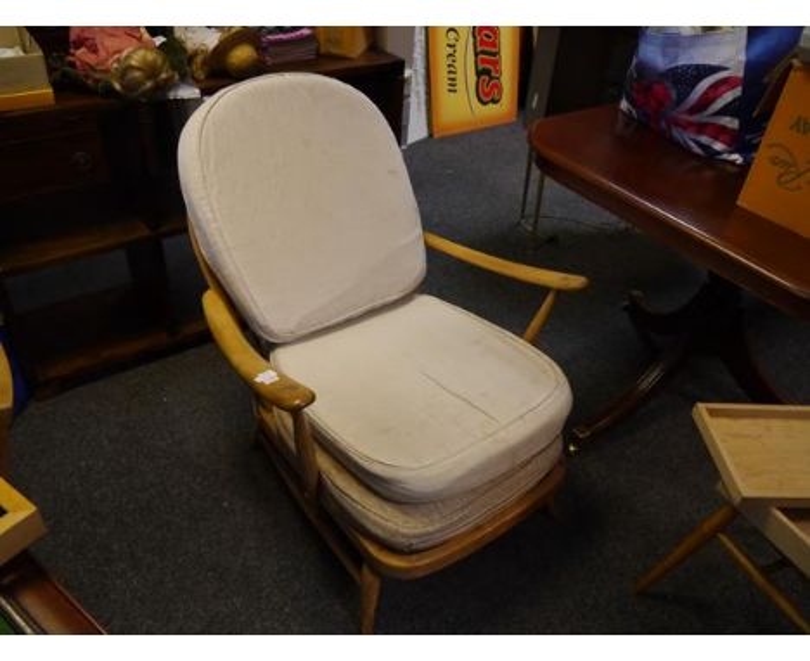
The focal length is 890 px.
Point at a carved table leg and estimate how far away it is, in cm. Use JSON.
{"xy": [684, 340], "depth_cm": 207.3}
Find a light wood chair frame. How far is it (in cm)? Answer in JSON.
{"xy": [307, 464], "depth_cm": 148.6}
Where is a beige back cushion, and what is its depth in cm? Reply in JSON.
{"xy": [300, 203], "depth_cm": 164.9}
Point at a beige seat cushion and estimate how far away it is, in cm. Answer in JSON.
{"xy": [426, 400], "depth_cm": 153.1}
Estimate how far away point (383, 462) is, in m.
1.409
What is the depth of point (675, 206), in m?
1.610
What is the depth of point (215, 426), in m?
1.996
